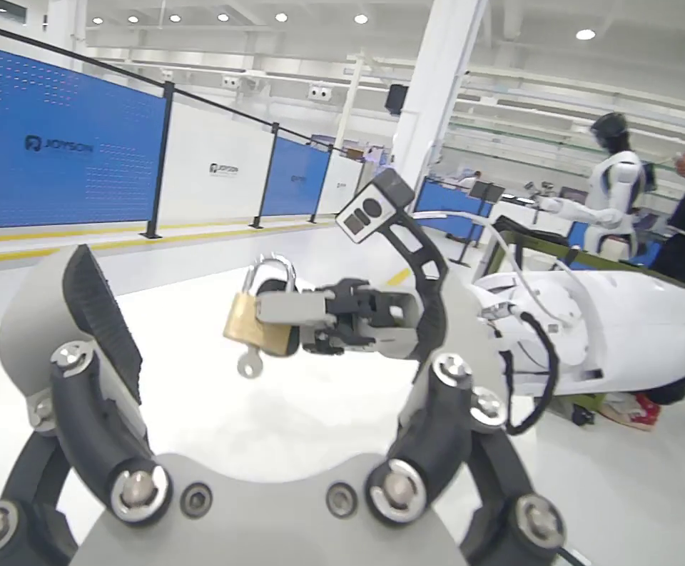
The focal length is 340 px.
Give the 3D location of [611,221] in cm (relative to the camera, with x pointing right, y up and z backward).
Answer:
(149.4, 34.1, -207.7)

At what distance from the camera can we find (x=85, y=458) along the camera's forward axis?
0.069 m

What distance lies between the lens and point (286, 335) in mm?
261

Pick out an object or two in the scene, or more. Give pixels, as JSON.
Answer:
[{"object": "silver key", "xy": [250, 366]}]

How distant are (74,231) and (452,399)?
8.584 ft

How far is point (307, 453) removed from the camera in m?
0.375

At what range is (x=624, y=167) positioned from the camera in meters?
2.089

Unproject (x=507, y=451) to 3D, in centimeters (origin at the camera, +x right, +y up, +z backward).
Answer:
(4.3, -4.4, -9.8)

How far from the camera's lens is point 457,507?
381mm

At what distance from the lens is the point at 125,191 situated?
216.2cm

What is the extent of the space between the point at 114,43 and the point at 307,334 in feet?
33.084

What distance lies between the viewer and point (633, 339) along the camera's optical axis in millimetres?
335

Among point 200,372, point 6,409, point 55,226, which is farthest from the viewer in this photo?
point 55,226

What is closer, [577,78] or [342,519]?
[342,519]

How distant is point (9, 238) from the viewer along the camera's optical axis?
1.614m

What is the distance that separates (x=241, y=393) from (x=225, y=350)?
8.7cm

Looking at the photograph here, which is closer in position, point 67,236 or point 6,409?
point 6,409
